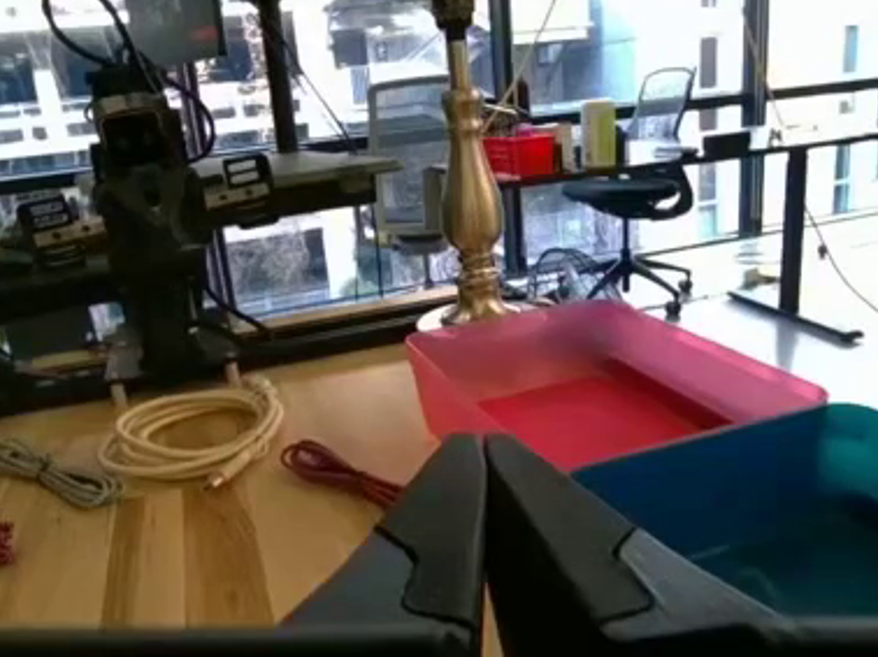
The forward offset of the blue bin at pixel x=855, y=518 from the gripper's fingertips along the tool axis is 25 centimetres.
Getting the TCP in line with the blue bin takes 22 centimetres to the right and 18 centimetres down.
